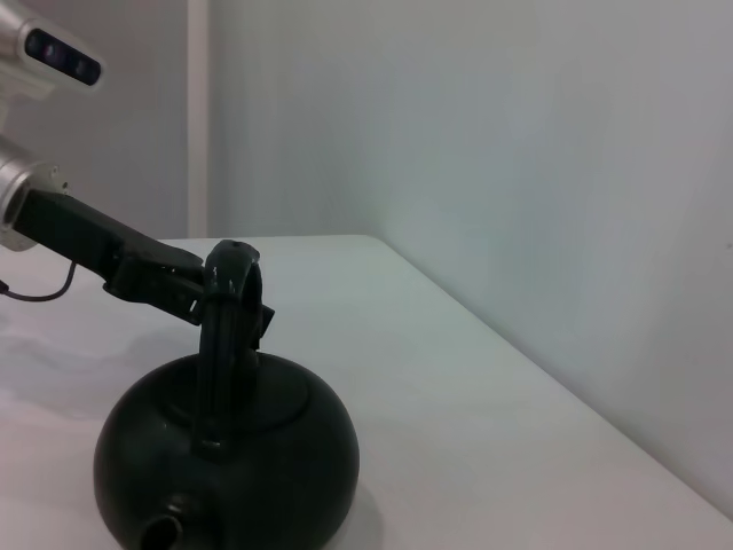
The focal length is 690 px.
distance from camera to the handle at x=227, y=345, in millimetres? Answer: Maybe 319 millimetres.
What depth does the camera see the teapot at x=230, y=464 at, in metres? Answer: I'd say 0.304 metres.
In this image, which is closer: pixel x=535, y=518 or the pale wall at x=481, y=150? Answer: Going with pixel x=535, y=518.
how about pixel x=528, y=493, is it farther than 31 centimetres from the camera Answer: yes
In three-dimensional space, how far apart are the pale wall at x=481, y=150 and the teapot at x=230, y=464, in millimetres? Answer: Just about 407 millimetres.
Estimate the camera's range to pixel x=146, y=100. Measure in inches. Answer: Depth: 49.7 inches.
